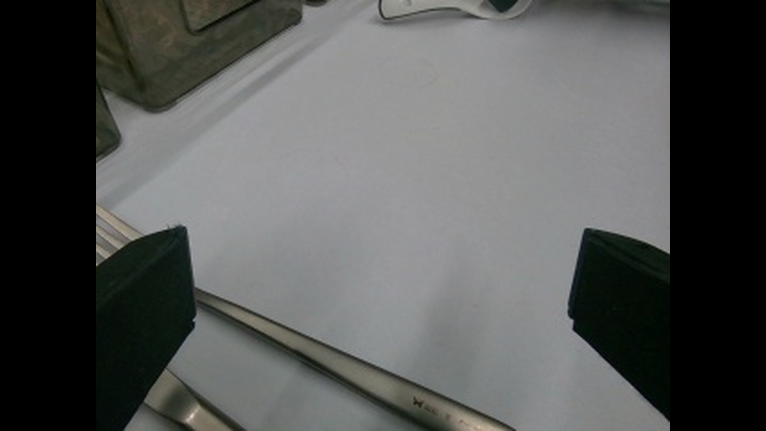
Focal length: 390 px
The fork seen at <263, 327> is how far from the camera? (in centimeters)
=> about 14.1 centimeters
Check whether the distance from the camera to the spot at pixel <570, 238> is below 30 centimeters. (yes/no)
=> yes
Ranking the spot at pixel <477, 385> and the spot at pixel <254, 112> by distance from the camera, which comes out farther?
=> the spot at pixel <254, 112>
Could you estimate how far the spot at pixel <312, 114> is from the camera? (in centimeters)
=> about 22.5 centimeters
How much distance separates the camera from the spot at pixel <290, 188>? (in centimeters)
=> about 18.7 centimeters
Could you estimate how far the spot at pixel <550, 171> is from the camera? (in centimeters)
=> about 22.1 centimeters
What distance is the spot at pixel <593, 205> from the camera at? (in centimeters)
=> about 20.9 centimeters
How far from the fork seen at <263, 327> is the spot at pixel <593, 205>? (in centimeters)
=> about 17.2 centimeters
